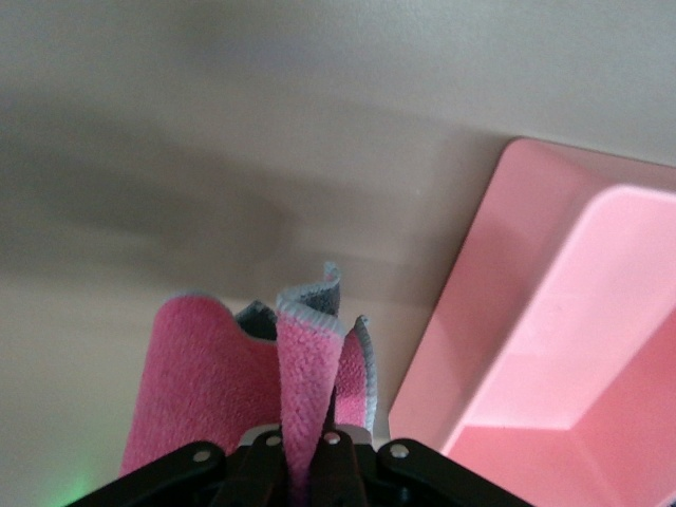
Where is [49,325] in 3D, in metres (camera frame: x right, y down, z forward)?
(-0.216, 0.052, 0.300)

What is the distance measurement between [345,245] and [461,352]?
0.106 m

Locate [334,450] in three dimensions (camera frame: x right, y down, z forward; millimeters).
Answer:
(-2, 54, 112)

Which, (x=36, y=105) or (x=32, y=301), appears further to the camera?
(x=32, y=301)

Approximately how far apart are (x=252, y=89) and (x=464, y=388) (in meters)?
0.220

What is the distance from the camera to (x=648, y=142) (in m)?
0.269

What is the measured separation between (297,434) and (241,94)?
185 mm

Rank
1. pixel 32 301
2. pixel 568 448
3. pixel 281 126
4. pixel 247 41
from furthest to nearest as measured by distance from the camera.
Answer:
pixel 568 448, pixel 32 301, pixel 281 126, pixel 247 41

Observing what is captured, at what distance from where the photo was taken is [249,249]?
0.283 meters

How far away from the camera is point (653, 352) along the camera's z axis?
37.2 centimetres

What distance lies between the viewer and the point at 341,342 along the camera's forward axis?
12.0 cm

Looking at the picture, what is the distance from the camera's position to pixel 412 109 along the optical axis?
9.52 inches

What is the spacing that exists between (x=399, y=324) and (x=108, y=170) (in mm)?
236

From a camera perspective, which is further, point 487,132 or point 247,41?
point 487,132

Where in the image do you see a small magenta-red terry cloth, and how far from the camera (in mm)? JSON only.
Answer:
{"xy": [211, 386], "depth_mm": 160}

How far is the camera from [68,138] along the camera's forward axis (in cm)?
23.0

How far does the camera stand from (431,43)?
22.3 centimetres

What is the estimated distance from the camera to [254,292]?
0.304 metres

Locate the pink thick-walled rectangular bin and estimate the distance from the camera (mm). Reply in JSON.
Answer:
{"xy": [548, 350], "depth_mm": 368}
